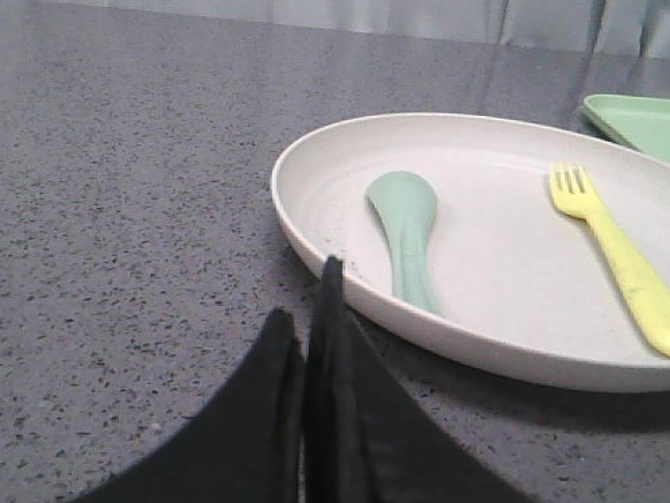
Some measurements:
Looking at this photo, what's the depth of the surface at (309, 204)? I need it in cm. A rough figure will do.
32 cm

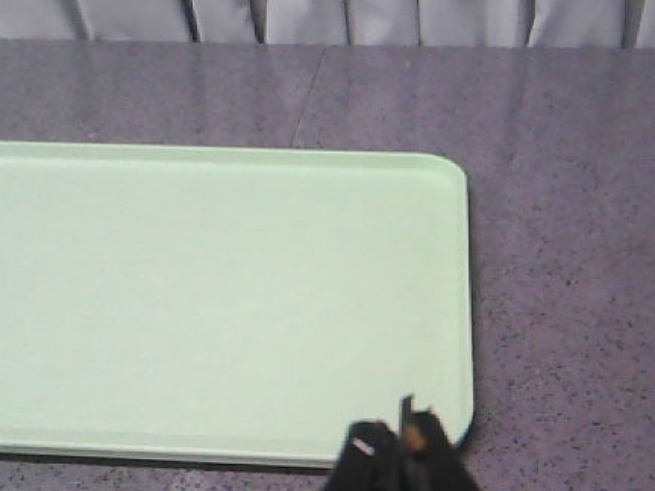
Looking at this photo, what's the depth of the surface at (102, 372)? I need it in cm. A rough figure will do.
37 cm

